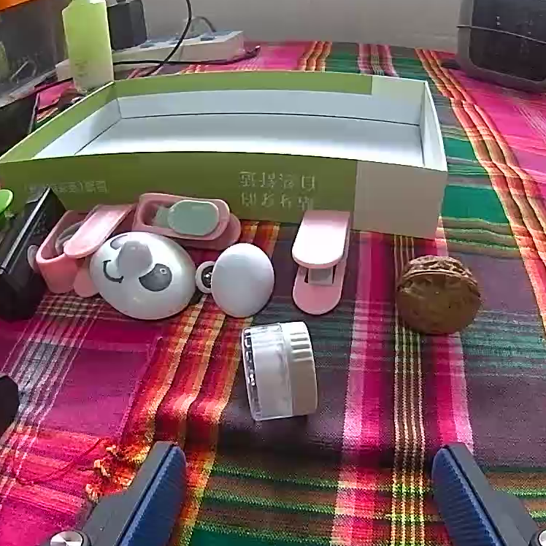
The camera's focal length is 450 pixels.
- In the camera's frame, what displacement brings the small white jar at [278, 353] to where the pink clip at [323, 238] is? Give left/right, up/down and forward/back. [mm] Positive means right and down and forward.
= +14, -40, +39
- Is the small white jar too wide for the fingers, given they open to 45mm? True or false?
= false
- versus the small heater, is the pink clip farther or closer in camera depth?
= closer
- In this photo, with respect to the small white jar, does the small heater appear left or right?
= right
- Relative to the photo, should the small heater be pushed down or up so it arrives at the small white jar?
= down
